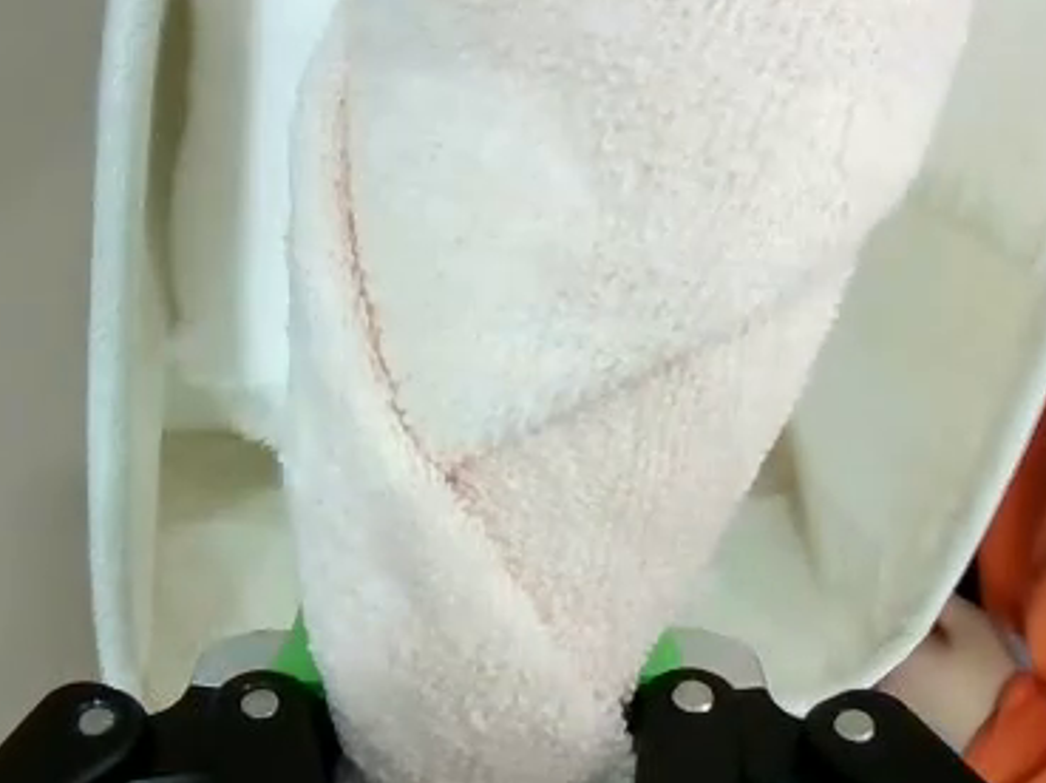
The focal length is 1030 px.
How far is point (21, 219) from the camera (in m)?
0.274
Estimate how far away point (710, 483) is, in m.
0.106
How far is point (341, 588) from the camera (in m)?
0.108
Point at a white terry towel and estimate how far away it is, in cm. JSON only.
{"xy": [627, 78], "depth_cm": 9.2}
